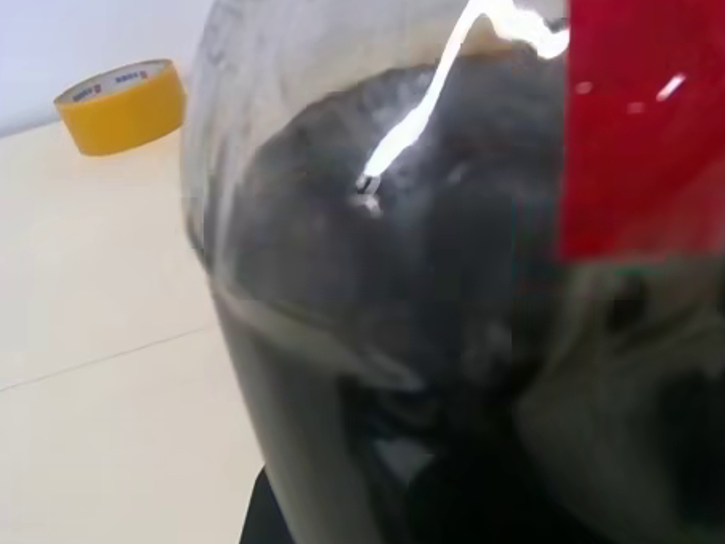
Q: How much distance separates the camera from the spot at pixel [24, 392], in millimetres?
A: The camera is 268 millimetres from the spot at pixel [24, 392].
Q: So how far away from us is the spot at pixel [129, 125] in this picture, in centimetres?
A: I'd say 49.0 centimetres.
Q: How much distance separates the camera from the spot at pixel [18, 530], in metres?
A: It's about 0.207 metres away.
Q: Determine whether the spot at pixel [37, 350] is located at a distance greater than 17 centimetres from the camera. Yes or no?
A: yes
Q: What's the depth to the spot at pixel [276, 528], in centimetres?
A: That's 6.8 centimetres.
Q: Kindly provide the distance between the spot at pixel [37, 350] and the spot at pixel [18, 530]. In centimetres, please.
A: Just about 10.5 centimetres.
